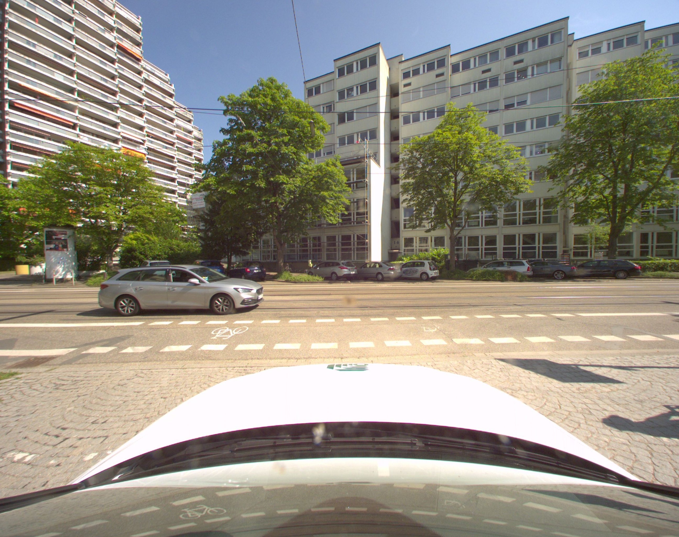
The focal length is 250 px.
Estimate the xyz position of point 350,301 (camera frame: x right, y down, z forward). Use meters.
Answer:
(0.24, 1.24, 9.26)

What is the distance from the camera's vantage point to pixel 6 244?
31097 millimetres

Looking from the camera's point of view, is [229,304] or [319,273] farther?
[319,273]

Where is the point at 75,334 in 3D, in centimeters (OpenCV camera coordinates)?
(-610, 152, 576)

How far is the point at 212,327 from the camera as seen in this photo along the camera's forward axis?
610 centimetres

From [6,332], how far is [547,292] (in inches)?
693

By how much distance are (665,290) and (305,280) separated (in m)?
17.6

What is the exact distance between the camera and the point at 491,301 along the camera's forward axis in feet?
29.4

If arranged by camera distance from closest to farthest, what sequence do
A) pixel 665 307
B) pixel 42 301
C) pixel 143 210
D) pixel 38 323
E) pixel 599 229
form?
pixel 38 323, pixel 665 307, pixel 42 301, pixel 143 210, pixel 599 229

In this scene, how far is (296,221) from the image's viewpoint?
19330mm

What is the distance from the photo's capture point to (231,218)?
18.4 meters

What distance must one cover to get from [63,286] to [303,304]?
18.7 m

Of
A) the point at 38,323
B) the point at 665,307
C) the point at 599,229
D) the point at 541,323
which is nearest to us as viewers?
the point at 541,323

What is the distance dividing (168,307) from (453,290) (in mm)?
11156

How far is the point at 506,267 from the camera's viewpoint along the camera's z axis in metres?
18.9

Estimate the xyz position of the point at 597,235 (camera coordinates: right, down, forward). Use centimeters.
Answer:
(2572, -313, 2580)

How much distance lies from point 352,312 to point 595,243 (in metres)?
31.3

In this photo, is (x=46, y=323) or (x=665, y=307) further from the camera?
(x=665, y=307)

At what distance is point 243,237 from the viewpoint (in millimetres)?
23002

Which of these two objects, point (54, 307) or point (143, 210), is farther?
point (143, 210)

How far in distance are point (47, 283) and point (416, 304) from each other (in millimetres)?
25216

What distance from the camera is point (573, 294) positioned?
34.5ft

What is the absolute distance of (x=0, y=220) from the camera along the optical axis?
28762mm
